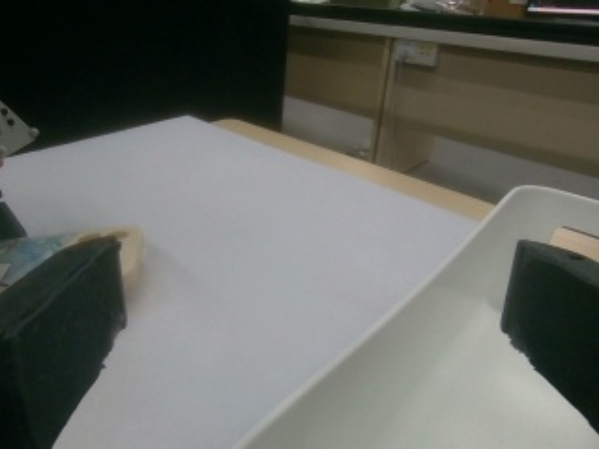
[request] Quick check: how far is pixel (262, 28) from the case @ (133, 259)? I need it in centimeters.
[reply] 135.2 centimeters.
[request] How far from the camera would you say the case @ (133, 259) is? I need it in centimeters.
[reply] 30.8 centimeters.
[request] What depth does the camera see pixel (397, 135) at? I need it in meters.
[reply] 1.903 meters.
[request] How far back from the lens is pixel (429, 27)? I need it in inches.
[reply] 43.3 inches.
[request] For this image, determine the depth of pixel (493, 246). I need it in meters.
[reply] 0.262 meters.
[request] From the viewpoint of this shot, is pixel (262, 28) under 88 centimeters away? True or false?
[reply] False.
